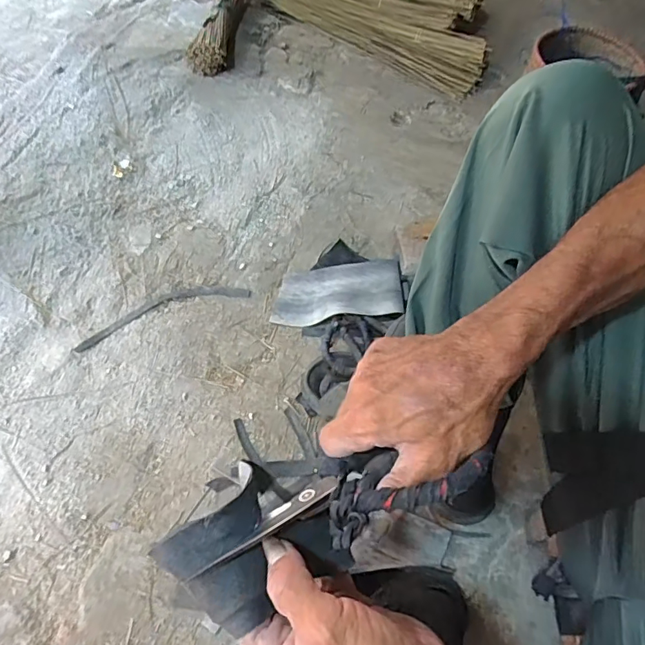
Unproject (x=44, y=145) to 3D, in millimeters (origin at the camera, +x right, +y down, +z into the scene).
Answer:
(-521, -332, 908)

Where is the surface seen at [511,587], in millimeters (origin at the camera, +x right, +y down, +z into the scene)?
(233, 327, 597)

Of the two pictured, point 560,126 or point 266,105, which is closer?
point 560,126

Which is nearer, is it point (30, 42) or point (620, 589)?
point (620, 589)

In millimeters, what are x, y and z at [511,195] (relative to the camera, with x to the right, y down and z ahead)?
(147, -98, 376)

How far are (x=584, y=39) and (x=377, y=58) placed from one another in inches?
17.10

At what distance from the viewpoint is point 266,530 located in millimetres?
292

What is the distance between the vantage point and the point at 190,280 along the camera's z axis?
31.49 inches

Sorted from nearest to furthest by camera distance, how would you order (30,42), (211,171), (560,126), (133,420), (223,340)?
(560,126) < (133,420) < (223,340) < (211,171) < (30,42)

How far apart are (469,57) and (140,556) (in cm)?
113.3

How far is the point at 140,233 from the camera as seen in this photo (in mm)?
847

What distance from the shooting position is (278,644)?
268mm

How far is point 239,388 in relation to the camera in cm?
70.0

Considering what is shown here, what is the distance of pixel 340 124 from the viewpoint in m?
1.01

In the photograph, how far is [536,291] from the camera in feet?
1.02

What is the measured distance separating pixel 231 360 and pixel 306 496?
0.44 m

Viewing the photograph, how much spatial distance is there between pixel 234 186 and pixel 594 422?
73.5 centimetres

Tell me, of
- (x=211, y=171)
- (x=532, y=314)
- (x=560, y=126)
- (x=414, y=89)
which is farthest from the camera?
(x=414, y=89)

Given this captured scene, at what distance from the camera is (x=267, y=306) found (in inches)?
30.63

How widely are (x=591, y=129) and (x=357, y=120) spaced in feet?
2.41

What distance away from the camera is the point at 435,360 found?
0.31 meters

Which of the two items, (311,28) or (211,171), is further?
(311,28)

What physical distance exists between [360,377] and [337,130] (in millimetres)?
802
